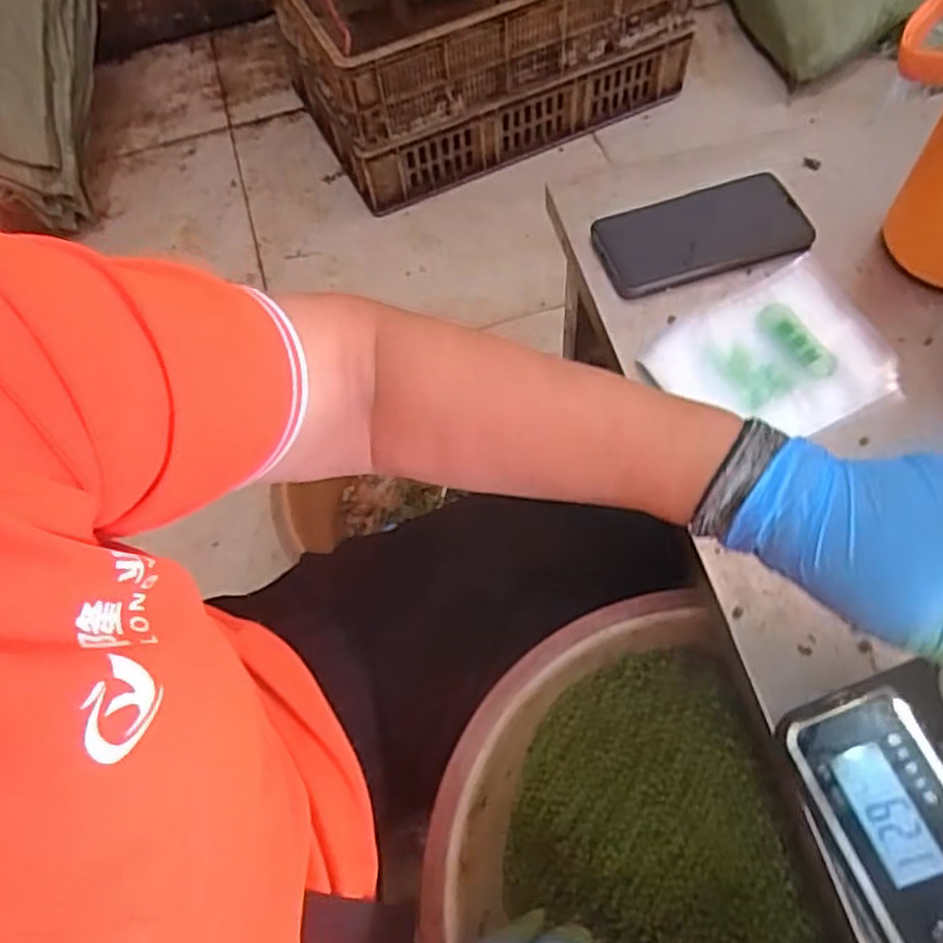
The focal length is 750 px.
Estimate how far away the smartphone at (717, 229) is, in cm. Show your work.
Edge pixels: (601, 263), (800, 207)
Real size across the line of sight: about 15.7 cm
Apparent size = sqrt((800 - 601)^2 + (263 - 207)^2) = 207 px
Distance from the camera = focal length * real size / apparent size = 750 * 15.7 / 207 = 56.9 cm
